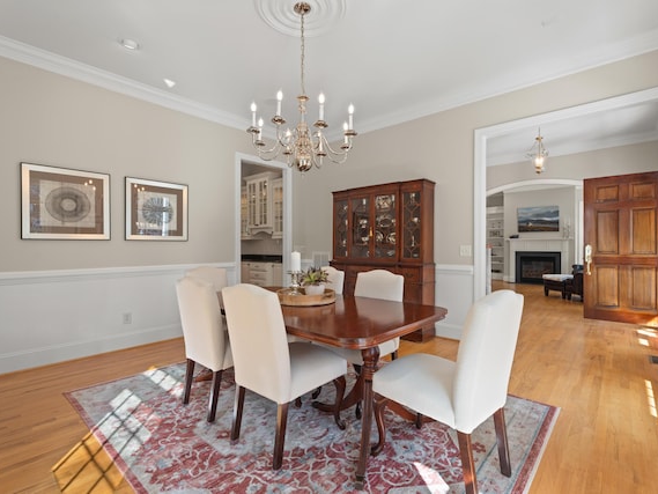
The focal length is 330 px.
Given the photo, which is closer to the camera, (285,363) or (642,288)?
(285,363)

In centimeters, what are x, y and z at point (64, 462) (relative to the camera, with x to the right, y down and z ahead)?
(-136, 110, 171)

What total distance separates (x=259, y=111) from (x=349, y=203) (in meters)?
1.65

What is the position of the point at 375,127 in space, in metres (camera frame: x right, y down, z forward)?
(0.64, -1.64, 4.57)

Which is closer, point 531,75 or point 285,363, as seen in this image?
point 285,363

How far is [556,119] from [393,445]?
3280 millimetres

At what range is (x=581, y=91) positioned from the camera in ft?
10.1

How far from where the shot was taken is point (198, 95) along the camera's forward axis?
3848mm

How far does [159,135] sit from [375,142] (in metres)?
2.72

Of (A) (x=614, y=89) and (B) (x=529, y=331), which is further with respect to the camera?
(B) (x=529, y=331)

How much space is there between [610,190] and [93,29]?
6.47m

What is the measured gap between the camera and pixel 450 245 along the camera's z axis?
12.9ft

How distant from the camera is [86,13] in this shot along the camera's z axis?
8.18 feet

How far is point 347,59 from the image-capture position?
10.1 feet

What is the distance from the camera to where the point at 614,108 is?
2.95 meters

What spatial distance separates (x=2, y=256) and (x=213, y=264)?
197 centimetres

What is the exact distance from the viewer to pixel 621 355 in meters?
3.36

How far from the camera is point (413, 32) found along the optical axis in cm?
270

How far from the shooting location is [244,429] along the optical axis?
6.67 ft

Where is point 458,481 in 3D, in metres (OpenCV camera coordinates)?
(0.61, 1.10, 1.56)

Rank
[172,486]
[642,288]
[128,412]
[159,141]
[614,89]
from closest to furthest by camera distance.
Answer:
[172,486] < [128,412] < [614,89] < [159,141] < [642,288]

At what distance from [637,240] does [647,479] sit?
4.33 metres

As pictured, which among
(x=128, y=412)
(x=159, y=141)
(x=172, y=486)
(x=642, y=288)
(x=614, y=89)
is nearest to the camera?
(x=172, y=486)
